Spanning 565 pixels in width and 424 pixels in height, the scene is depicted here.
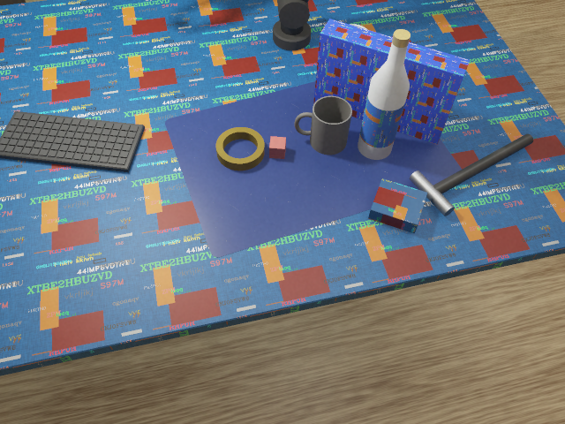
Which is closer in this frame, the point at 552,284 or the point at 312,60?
the point at 312,60

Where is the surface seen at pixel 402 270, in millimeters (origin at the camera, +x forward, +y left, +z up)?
(1028, -229, -112)

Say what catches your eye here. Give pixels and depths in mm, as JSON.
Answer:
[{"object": "cube", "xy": [277, 147], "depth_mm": 1150}, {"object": "hammer", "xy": [465, 174], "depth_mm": 1132}]

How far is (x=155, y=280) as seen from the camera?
39.60 inches

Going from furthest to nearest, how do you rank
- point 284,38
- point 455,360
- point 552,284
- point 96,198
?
point 552,284, point 455,360, point 284,38, point 96,198

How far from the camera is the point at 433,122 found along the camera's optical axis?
116.2 centimetres

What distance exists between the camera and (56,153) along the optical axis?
1152 mm

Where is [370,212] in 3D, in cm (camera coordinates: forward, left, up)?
(107.3, -17.6, -0.1)

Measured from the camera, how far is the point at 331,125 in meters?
1.109

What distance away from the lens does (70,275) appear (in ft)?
3.308

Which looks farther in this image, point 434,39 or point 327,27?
point 434,39

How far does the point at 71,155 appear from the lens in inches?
45.22

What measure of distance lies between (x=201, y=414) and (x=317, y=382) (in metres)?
0.332

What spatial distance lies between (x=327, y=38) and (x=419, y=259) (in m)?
0.487

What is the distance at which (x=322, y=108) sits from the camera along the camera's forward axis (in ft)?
3.849

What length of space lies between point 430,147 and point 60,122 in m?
0.831

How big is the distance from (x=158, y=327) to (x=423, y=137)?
702 mm

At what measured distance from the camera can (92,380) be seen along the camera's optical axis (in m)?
1.511
